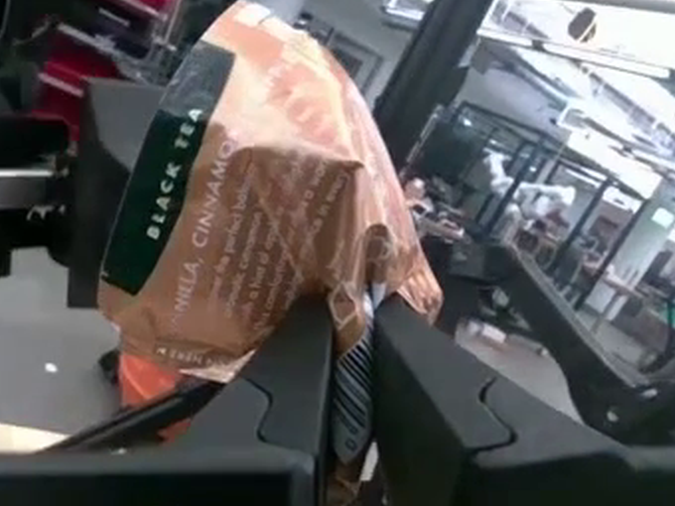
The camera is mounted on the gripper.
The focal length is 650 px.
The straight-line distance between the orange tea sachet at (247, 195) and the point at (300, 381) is 34 millimetres.
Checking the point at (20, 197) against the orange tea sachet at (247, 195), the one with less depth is the orange tea sachet at (247, 195).
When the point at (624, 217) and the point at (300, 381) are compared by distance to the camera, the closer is the point at (300, 381).
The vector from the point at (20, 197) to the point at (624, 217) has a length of 5385 millimetres.
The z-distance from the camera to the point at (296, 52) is 101 millimetres.
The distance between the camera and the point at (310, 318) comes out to 94 millimetres.
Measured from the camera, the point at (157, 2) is 4181 millimetres away.
